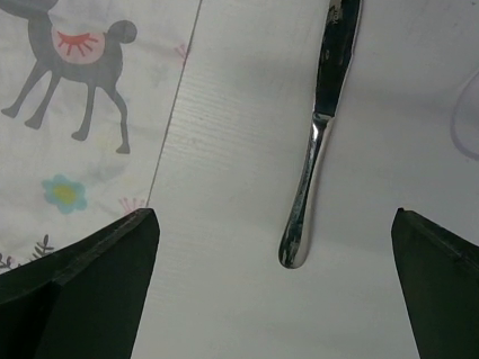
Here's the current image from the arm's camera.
Would taping a card over the right half of the image leave the knife near (327, 80) mostly uncovered? No.
If the robot grabbed at the view's centre and missed the knife near (327, 80), on which side of the knife near (327, 80) did that attempt land, left or right? Left.
Which half of the photo could you skip when looking for the part of the placemat near (28, 170), left or right? Right.
